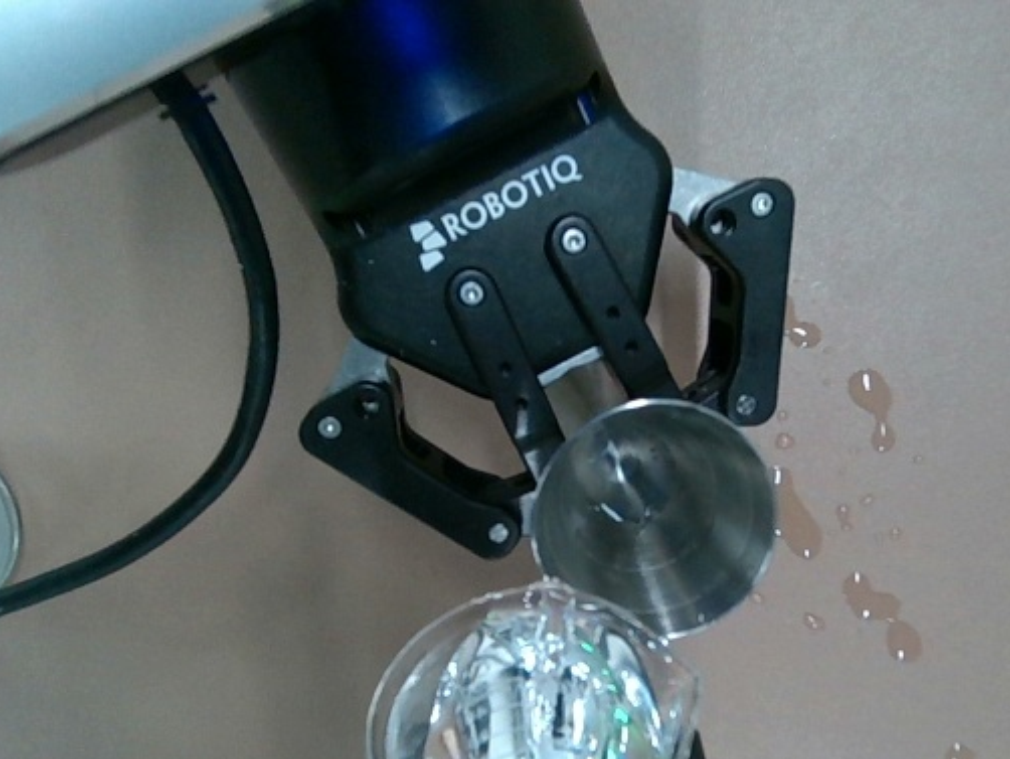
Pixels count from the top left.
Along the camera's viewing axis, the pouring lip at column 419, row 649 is 14.6 centimetres out.
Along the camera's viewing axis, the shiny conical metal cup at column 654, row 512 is 15.4 centimetres out.
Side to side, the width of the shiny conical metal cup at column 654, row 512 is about 4.4 centimetres.
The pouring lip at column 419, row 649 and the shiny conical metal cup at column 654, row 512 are 5.2 centimetres apart.
